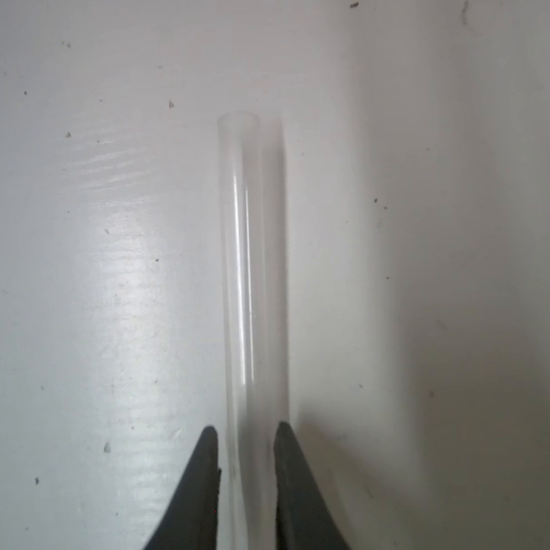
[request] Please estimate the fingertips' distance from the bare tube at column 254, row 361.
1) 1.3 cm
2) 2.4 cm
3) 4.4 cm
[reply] 2) 2.4 cm
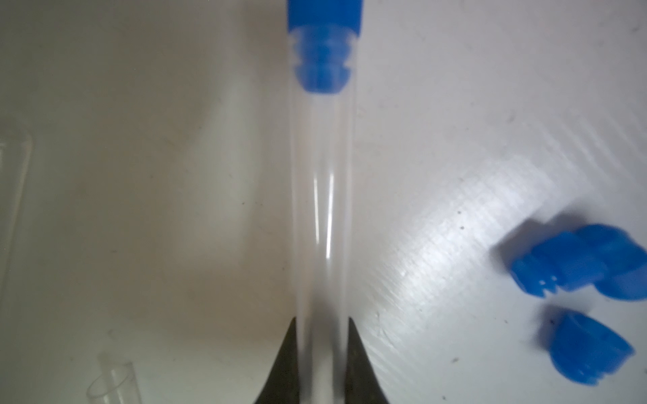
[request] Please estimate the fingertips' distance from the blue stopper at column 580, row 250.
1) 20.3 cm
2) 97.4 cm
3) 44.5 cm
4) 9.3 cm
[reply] 4) 9.3 cm
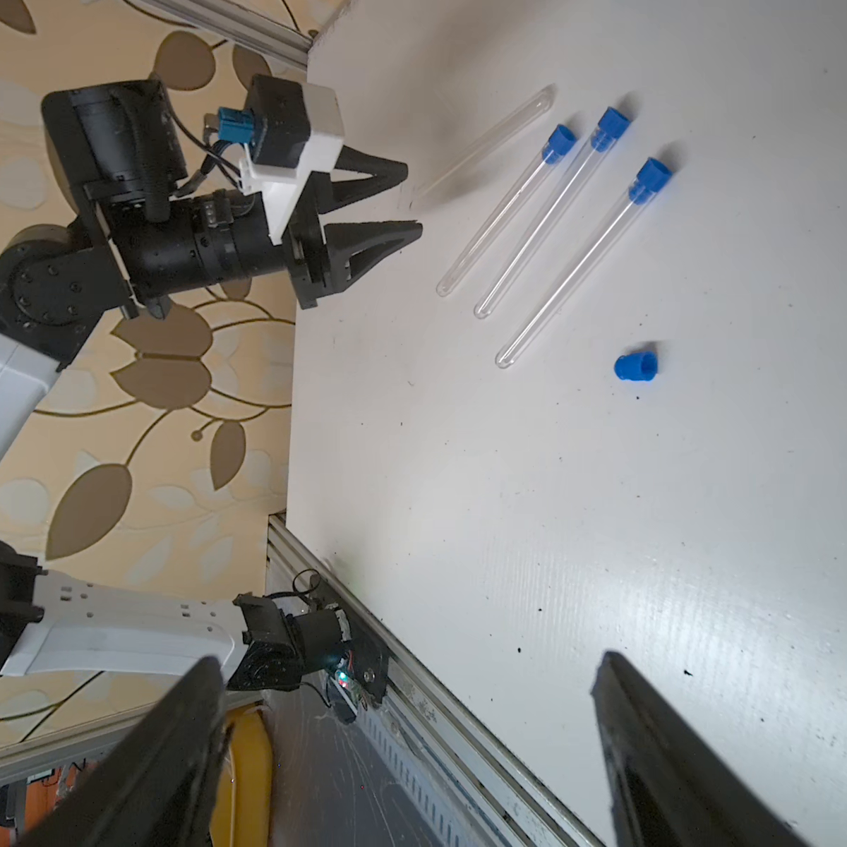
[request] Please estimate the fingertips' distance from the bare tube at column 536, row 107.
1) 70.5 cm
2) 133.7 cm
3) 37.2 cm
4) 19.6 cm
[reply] 3) 37.2 cm
